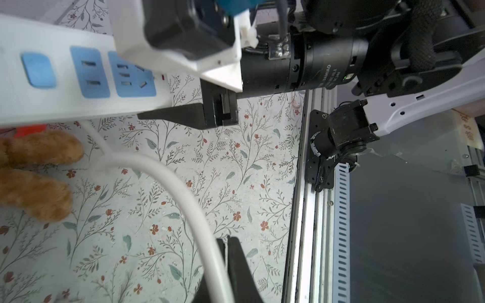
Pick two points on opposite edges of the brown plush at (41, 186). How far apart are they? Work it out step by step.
Physical size ≈ 15.2 cm
Edge pixels: (41, 132), (41, 221)
Size in pixels = 221 - 132 = 89 px
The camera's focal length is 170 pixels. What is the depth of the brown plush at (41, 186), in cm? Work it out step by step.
Distance = focal length × physical size / size in pixels = 170 × 15.2 / 89 = 29.0 cm
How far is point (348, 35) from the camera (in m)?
0.133
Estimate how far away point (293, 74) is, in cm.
14.6
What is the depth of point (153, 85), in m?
0.139
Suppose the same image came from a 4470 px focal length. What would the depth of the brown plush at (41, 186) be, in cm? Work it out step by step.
Distance = focal length × physical size / size in pixels = 4470 × 15.2 / 89 = 763.4 cm
